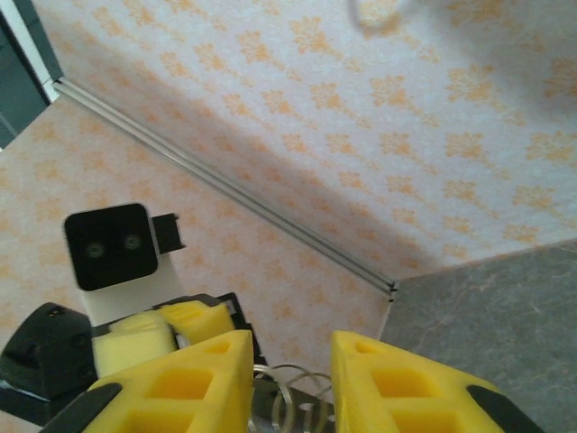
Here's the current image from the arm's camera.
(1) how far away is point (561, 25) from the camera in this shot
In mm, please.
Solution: 308 mm.
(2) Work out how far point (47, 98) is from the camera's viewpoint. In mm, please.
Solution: 2576 mm.
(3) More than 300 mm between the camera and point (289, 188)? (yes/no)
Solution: Yes.
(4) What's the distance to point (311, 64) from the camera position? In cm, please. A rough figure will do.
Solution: 47 cm.
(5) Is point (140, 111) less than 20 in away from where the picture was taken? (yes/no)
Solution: No.
